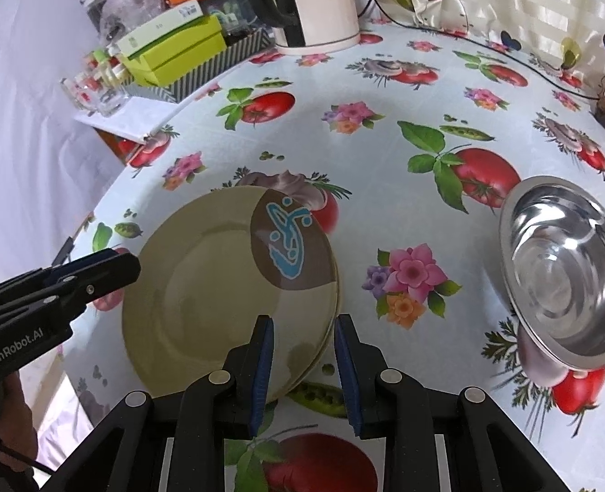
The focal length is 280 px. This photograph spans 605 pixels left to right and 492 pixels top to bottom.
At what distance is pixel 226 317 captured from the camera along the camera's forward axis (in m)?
0.151

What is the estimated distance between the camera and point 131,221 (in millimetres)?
255

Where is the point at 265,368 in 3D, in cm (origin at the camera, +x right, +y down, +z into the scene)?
(-1.3, 4.2, 8.9)

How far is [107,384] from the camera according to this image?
0.169 meters

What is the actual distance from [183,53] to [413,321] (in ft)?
1.633

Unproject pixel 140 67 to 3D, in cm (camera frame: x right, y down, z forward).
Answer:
(-29.4, -32.6, 36.9)

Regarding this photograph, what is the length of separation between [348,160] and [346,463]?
0.219 metres

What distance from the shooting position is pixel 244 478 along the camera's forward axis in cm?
12.3

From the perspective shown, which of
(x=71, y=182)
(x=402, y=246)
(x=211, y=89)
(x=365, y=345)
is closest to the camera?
(x=365, y=345)

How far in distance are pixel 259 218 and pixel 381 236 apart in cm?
8.2

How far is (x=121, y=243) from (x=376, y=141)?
0.869 feet

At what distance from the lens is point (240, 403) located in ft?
0.225

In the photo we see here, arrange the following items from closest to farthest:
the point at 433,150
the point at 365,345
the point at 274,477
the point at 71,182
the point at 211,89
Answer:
the point at 365,345 < the point at 274,477 < the point at 433,150 < the point at 211,89 < the point at 71,182

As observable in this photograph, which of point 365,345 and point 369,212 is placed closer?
point 365,345

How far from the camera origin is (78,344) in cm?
19.5

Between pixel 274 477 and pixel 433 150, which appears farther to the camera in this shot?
pixel 433 150

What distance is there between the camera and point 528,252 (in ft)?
0.494

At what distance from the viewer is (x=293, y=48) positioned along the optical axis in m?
0.356

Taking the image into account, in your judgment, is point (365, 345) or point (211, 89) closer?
point (365, 345)

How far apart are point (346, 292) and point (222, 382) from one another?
0.110m

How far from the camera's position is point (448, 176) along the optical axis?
0.196 m

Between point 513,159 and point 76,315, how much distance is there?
0.333 meters

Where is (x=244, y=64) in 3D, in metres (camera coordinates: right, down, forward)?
(-0.095, -0.301, 0.385)
